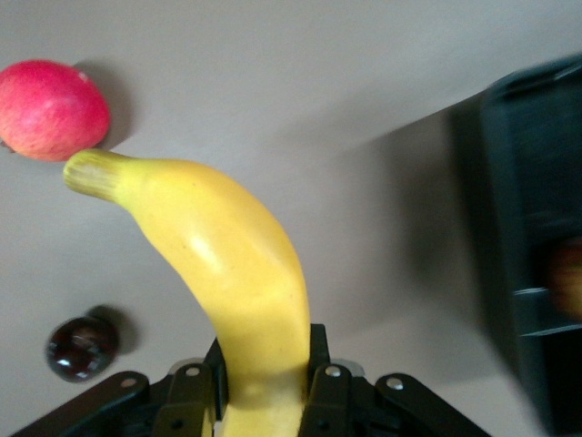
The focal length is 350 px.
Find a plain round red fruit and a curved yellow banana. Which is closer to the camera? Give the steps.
Plain round red fruit: at (50, 109), depth ≈ 25.0 cm
Curved yellow banana: at (223, 264), depth ≈ 11.7 cm
Compare the depths: 11.7 < 25.0
Closer to the camera: curved yellow banana
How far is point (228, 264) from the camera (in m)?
0.117
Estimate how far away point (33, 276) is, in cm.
35.7
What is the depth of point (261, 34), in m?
0.284
